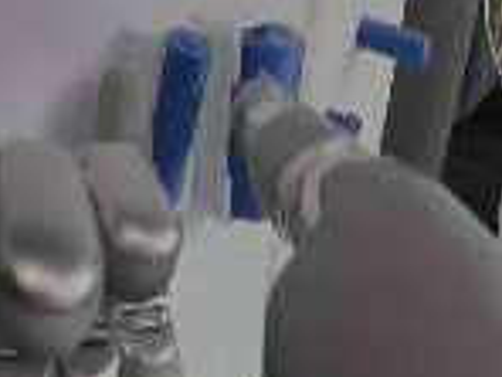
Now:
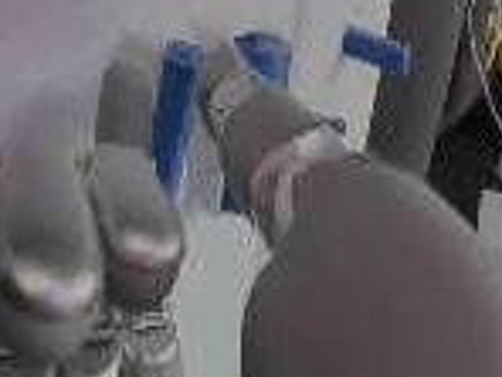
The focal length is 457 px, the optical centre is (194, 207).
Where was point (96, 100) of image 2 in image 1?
[95, 97]
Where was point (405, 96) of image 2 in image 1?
[419, 90]
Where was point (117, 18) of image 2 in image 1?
[116, 11]
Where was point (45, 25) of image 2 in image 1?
[39, 20]
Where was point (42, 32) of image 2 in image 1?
[35, 27]
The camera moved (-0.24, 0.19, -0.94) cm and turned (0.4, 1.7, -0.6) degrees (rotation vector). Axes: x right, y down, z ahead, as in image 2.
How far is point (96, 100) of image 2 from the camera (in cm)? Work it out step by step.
In image 1: (95, 97)
Lens distortion: too large to triangulate
Estimated depth ≈ 15.3 cm
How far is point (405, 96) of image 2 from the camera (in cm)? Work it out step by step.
In image 1: (419, 90)
Lens distortion: too large to triangulate
Estimated depth ≈ 46.0 cm
